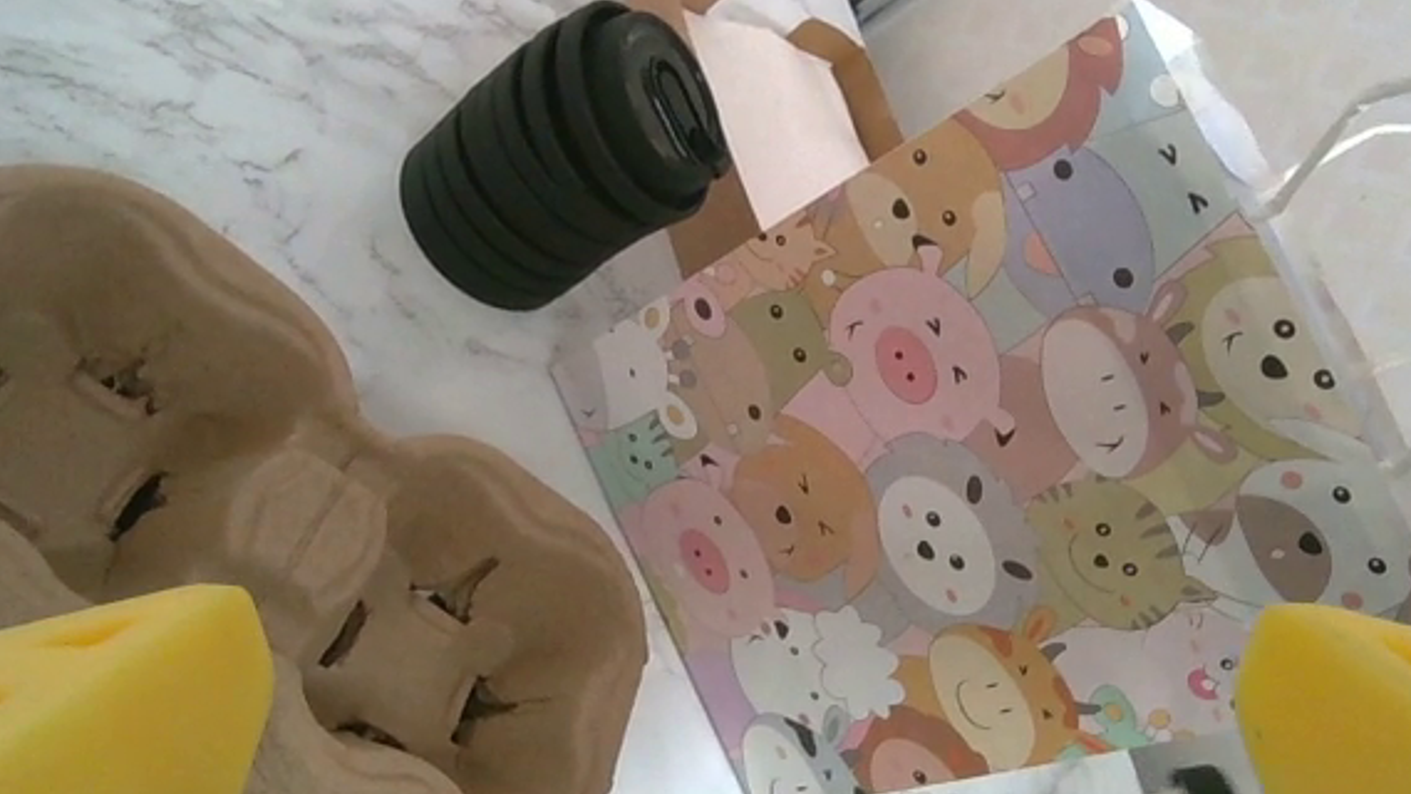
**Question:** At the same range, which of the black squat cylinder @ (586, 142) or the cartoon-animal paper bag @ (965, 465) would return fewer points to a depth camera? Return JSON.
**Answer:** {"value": "the black squat cylinder"}

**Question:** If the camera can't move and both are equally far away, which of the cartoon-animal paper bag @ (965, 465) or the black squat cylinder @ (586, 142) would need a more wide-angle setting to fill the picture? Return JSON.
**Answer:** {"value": "the cartoon-animal paper bag"}

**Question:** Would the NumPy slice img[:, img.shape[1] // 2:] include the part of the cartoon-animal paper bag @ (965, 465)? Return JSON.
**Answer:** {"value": "yes"}

